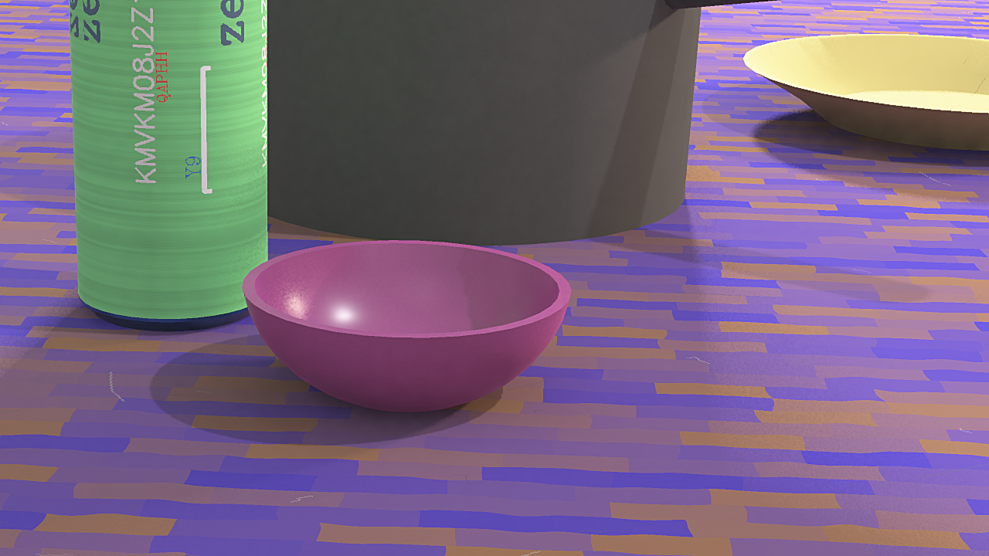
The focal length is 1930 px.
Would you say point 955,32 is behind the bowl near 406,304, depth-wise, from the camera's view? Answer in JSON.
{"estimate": true}
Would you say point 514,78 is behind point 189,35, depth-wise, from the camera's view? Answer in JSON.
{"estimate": true}
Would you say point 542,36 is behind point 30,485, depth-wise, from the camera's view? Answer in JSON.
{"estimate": true}
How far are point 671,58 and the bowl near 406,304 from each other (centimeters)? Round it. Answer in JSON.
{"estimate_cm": 17}
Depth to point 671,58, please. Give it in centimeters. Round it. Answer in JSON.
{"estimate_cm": 64}
